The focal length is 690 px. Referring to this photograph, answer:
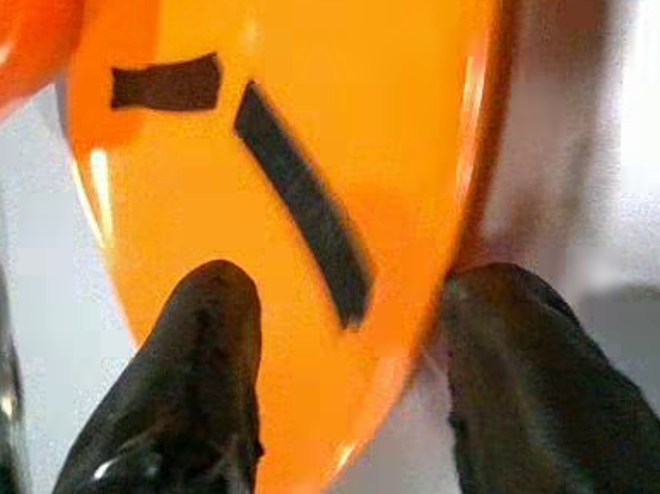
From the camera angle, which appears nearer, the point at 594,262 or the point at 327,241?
the point at 594,262

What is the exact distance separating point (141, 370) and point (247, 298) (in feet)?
0.068

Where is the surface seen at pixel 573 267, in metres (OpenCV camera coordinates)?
(0.035, 0.003, 0.101)

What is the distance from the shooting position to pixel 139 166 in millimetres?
241

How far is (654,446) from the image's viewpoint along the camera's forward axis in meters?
0.065

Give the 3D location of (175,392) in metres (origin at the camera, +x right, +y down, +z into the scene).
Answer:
(-0.015, 0.014, 0.069)

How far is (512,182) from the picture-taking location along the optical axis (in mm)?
107

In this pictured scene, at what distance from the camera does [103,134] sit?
10.33 inches

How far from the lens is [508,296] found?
0.081 meters

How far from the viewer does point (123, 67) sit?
24.9 centimetres

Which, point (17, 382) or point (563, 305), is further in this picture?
point (17, 382)

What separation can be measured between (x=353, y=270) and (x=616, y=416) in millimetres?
75

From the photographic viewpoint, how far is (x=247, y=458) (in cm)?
6.9

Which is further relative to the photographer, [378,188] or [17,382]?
[17,382]

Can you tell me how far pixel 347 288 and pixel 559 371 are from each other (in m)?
0.070

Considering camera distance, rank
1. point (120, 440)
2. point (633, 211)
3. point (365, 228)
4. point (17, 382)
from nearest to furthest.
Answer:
point (120, 440), point (633, 211), point (365, 228), point (17, 382)

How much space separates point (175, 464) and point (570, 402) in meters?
0.038

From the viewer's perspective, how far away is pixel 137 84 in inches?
9.50

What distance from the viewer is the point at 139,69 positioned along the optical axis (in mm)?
240

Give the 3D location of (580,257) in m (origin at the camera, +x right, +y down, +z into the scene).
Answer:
(0.035, 0.001, 0.100)

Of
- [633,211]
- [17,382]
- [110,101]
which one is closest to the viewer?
[633,211]

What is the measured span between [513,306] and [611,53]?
38 mm
